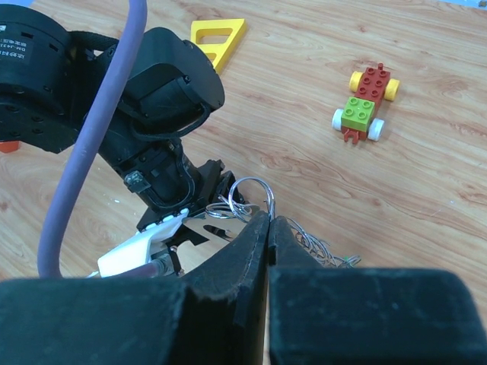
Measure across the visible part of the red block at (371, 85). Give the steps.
Physical size ≈ 3.3 cm
Endpoints: (360, 81), (384, 91)
Size in the image = √((384 - 360)² + (91 - 81)²) = 26 px
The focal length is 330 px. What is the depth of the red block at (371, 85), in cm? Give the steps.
Depth = focal length × physical size / size in the image = 330 × 3.3 / 26 = 41.9 cm
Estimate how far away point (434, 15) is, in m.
0.481
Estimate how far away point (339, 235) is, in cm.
38.3
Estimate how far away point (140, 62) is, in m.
0.212
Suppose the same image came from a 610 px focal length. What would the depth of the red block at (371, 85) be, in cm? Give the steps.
Depth = focal length × physical size / size in the image = 610 × 3.3 / 26 = 77.4 cm
